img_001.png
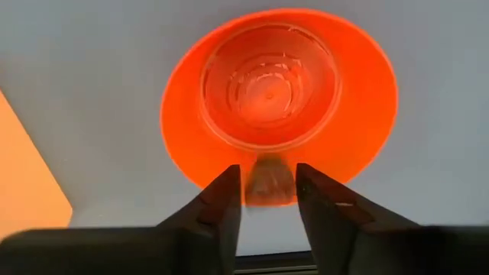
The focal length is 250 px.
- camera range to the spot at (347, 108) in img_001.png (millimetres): 155
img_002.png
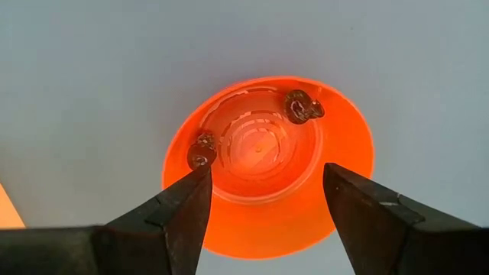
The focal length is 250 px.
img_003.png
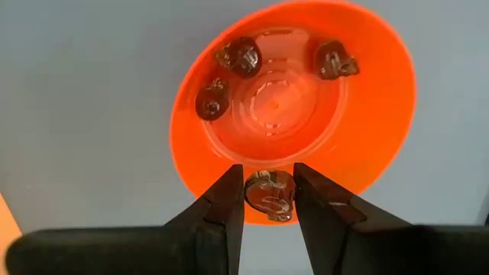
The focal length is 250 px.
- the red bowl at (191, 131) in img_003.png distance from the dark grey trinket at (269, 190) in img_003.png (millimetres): 57
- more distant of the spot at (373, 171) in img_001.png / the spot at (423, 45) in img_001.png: spot at (373, 171) in img_001.png
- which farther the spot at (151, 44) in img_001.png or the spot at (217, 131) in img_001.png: spot at (217, 131) in img_001.png
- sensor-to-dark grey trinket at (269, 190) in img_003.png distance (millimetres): 94
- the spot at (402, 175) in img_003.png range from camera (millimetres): 205
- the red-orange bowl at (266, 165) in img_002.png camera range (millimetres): 180
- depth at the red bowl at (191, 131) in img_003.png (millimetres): 130
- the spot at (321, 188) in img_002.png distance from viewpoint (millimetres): 178
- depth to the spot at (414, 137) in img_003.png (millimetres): 188
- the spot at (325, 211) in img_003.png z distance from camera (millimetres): 72
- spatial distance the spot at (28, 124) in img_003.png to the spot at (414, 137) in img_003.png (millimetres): 256
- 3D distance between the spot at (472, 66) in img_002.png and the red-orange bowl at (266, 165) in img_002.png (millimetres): 161
